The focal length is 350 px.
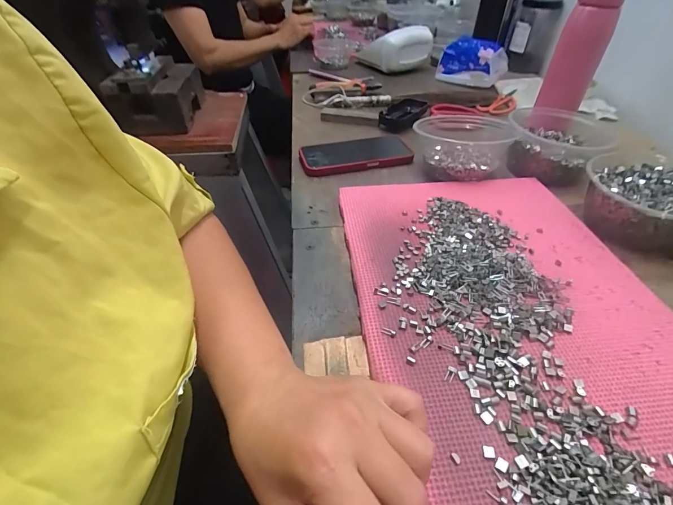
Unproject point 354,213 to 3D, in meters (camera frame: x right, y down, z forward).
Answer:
(0.022, -0.047, 0.414)

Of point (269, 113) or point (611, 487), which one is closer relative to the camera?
point (611, 487)

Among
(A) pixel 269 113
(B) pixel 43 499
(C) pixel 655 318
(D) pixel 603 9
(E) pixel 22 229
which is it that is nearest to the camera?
(B) pixel 43 499

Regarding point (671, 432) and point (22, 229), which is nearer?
point (22, 229)

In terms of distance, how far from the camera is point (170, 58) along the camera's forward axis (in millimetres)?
774

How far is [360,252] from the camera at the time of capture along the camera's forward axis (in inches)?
14.30

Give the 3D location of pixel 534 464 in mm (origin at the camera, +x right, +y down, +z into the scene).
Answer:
(121, 129, 213)

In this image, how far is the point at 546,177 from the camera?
1.579 feet

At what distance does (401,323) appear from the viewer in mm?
293

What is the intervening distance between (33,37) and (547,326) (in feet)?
1.272

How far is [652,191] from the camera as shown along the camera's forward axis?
405 millimetres

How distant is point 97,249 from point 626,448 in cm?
34.7

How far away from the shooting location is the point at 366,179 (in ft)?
1.650

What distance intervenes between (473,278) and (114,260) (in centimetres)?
28.3

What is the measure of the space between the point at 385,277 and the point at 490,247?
4.52 inches

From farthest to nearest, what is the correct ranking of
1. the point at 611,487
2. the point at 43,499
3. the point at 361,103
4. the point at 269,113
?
the point at 269,113
the point at 361,103
the point at 611,487
the point at 43,499

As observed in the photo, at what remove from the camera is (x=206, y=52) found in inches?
37.82

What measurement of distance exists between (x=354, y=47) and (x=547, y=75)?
2.022 feet

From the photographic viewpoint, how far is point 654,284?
34.6 centimetres

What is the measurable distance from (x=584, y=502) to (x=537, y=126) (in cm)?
51.6

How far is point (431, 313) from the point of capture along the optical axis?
0.301 m

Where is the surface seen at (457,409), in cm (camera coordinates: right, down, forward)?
(8.4, 10.9, 24.1)

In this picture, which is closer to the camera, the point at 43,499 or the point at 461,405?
the point at 43,499
